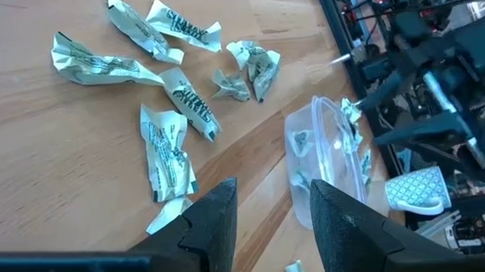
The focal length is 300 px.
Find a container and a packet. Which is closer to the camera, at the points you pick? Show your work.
Container: at (320, 149), depth ~ 28.6 cm
Packet: at (163, 125), depth ~ 18.9 cm
Comparison: 18.9 < 28.6
Closer: packet
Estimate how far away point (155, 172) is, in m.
0.18
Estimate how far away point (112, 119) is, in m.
0.17
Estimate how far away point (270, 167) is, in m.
0.28
